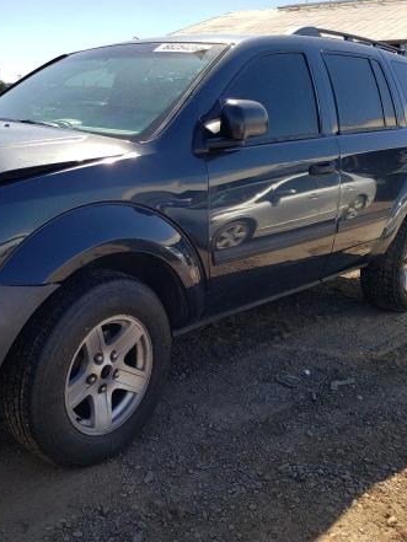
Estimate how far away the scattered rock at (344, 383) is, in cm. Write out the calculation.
Opposite edges: (329, 387), (354, 379)
Physical size ≈ 15.1 cm
Size in the image = √((354 − 329)² + (387 − 379)²) = 26 px
Focal length ≈ 630 px
Depth = focal length × physical size / size in the image = 630 × 15.1 / 26 = 365.9 cm
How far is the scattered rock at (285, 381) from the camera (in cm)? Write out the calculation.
Opposite edges: (275, 377), (298, 384)
Physical size ≈ 14.0 cm
Size in the image = √((298 − 275)² + (384 − 377)²) = 24 px
Depth = focal length × physical size / size in the image = 630 × 14.0 / 24 = 367.5 cm
